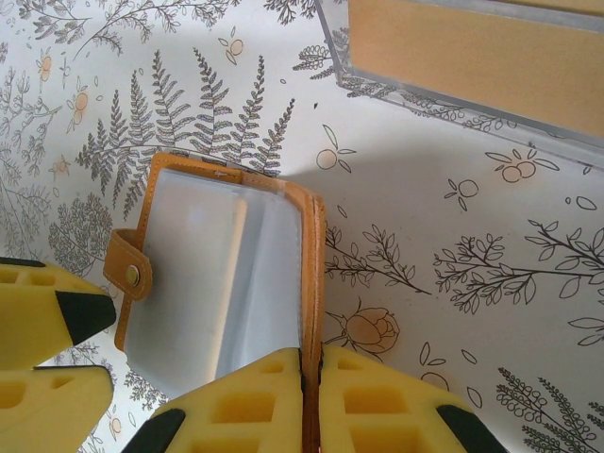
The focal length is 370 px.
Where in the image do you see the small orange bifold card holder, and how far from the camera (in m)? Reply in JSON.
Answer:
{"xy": [222, 282], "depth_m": 0.140}

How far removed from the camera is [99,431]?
20.3 cm

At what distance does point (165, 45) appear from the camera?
19.3 cm

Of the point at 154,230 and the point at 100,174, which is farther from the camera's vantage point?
the point at 100,174

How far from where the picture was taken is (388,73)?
12.1 centimetres

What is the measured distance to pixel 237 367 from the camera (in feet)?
0.449

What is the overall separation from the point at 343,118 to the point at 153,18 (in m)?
0.135

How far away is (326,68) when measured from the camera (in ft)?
0.473

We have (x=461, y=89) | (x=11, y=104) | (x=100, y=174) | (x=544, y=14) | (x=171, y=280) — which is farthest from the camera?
(x=11, y=104)

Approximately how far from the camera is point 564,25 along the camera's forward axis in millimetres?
79

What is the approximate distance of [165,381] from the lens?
0.156 metres

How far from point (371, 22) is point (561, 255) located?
8.7cm

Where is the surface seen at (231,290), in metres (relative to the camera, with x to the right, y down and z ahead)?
(-0.027, 0.024, 0.138)

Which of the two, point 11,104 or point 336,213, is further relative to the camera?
point 11,104

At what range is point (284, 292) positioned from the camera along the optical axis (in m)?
0.127

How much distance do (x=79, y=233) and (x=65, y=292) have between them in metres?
0.081

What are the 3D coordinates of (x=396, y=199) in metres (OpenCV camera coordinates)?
(0.032, -0.009, 0.128)

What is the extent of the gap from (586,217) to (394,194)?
0.055 m
